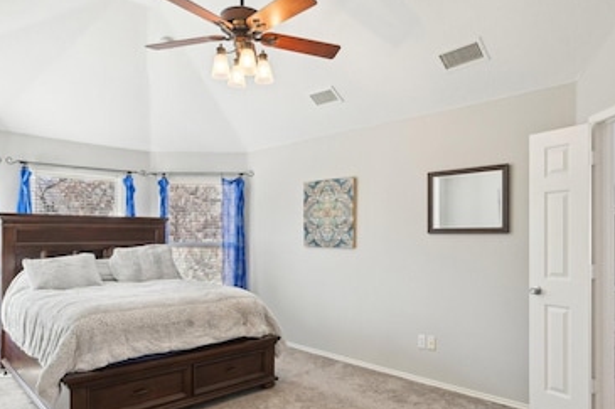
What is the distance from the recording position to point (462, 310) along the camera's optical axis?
144 inches

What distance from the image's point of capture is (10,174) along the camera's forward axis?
4.82m

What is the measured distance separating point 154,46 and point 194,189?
3154 mm

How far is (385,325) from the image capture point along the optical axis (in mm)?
4224

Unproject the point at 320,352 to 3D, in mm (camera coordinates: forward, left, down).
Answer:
(4805, -152, 1662)

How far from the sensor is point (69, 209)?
5288mm

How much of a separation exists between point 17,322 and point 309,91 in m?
3.28

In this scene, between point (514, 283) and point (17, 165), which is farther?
point (17, 165)

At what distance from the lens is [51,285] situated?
403 centimetres

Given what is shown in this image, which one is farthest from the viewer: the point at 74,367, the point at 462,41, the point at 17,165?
the point at 17,165

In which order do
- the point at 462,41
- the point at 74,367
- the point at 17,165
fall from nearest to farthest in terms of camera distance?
1. the point at 74,367
2. the point at 462,41
3. the point at 17,165

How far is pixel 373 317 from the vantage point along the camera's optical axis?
4335 millimetres

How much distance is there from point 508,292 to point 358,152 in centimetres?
199

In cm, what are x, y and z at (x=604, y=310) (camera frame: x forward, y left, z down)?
(287, -196, 71)

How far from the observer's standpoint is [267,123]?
5135mm

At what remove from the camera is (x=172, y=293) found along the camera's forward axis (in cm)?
360

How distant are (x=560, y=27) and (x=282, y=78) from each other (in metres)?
2.35

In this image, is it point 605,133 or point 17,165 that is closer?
point 605,133

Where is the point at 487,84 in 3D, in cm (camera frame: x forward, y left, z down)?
(355, -141, -92)

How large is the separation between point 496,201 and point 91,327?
312cm

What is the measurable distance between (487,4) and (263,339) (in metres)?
2.98

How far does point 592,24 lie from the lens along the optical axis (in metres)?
2.90
